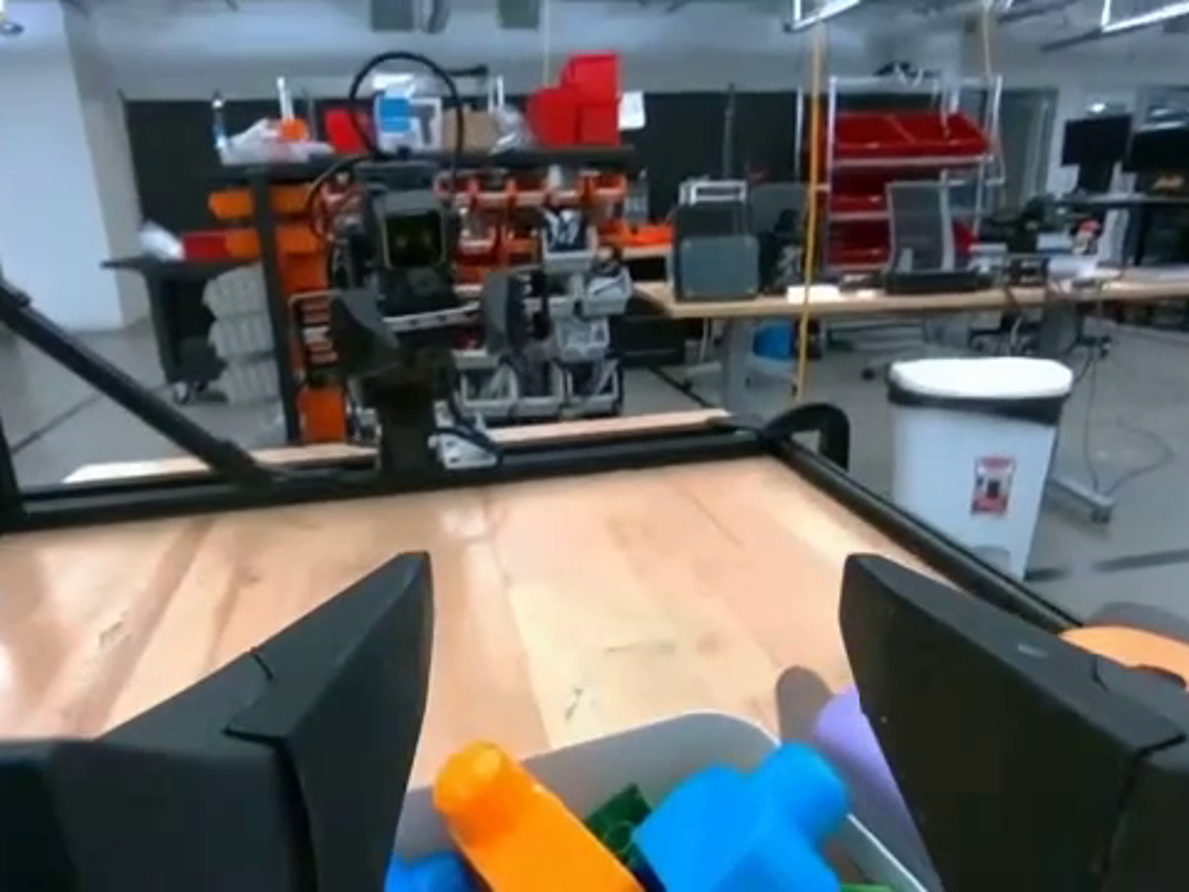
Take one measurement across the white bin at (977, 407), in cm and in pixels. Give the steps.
True size ≈ 42.0 cm
Edges: (894, 431), (1048, 470)
Size in pixels = √((1048 - 894)² + (470 - 431)²) = 159 px
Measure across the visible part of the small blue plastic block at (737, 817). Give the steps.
True size ≈ 5.7 cm
Edges: (647, 817), (843, 817)
Size in pixels = 843 - 647 = 196 px
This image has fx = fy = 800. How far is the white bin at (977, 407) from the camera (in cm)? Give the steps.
Depth = focal length × true size / size in pixels = 800 × 42.0 / 159 = 211.3 cm
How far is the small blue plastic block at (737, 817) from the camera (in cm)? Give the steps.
Depth = focal length × true size / size in pixels = 800 × 5.7 / 196 = 23.3 cm
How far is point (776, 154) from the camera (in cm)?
499.9
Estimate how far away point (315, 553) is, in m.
0.627
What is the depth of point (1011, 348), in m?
3.414
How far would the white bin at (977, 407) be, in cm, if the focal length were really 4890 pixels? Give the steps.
Depth = focal length × true size / size in pixels = 4890 × 42.0 / 159 = 1291.7 cm
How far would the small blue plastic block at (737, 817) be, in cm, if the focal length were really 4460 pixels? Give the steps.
Depth = focal length × true size / size in pixels = 4460 × 5.7 / 196 = 129.7 cm
